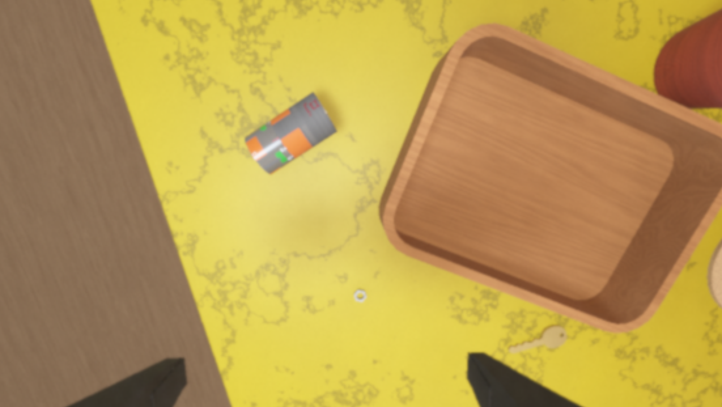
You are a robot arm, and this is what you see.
[request] How far away is the tray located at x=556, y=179 from the hand's fingertips? Report lengths in mm. Answer in JSON.
[reply] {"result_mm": 245}
[request] Find the distance between the key and the camera. Report lengths in mm. Answer in JSON.
[reply] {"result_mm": 302}
[request] Where do I need to move, side to side and up and down, to be pointing at the battery? Report lengths in mm. Answer in JSON. Count right and down as positive.
[reply] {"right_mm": -34, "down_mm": -99}
